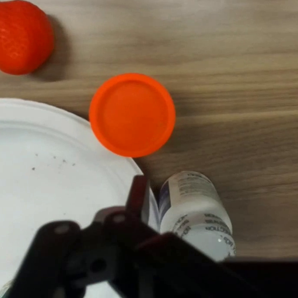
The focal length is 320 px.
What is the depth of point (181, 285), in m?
0.080
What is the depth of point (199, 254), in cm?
9.0
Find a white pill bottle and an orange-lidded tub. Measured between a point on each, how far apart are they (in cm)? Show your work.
White pill bottle: pixel (196, 210), depth ≈ 19.0 cm
Orange-lidded tub: pixel (131, 114), depth ≈ 19.2 cm
Gap in the image plane ≈ 6.9 cm
Depth gap = 19.2 − 19.0 = 0.2 cm
Straight-line distance = √(gap in the image plane² + depth gap²) = √(6.9² + 0.2²) = 6.9 cm
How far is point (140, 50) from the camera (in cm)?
23.5
